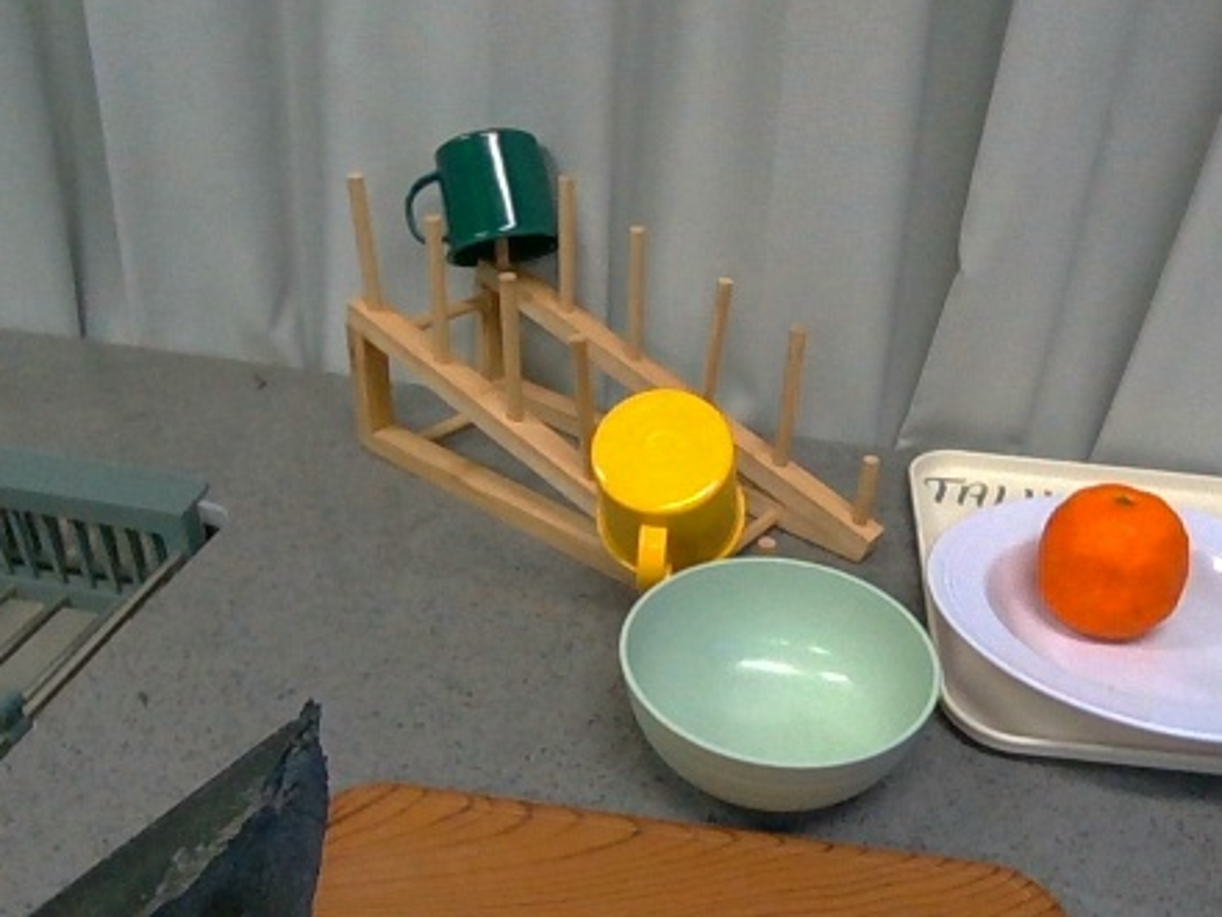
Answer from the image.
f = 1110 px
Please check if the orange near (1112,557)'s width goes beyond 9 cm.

nope

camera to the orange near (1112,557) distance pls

approximately 549 mm

